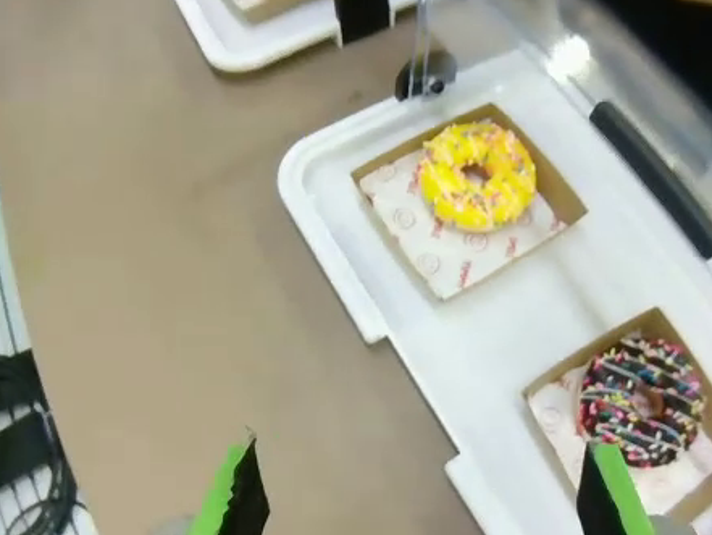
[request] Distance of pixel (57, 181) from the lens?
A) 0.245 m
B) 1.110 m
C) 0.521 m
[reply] C) 0.521 m
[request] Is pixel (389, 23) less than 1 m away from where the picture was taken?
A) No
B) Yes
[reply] B) Yes
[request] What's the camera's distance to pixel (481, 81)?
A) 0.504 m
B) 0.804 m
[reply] A) 0.504 m
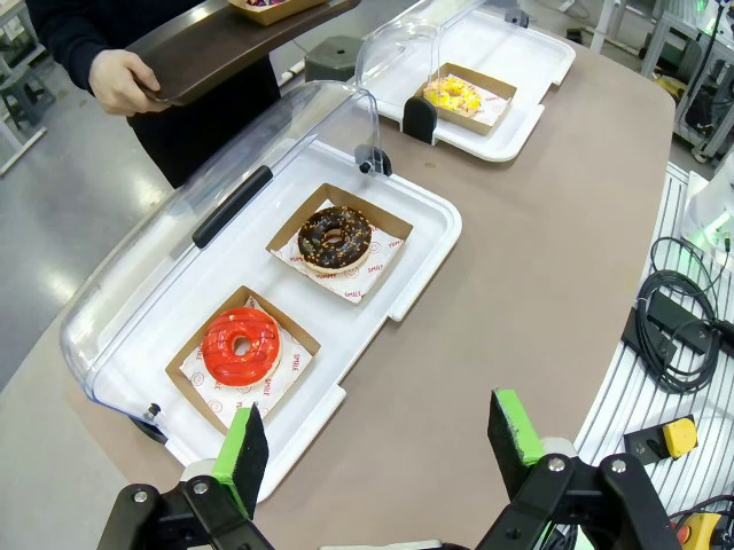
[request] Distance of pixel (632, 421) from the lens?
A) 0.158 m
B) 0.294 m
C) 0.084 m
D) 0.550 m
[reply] D) 0.550 m
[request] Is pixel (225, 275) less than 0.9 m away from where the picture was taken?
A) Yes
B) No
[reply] A) Yes
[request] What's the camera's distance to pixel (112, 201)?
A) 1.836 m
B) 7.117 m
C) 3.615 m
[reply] A) 1.836 m
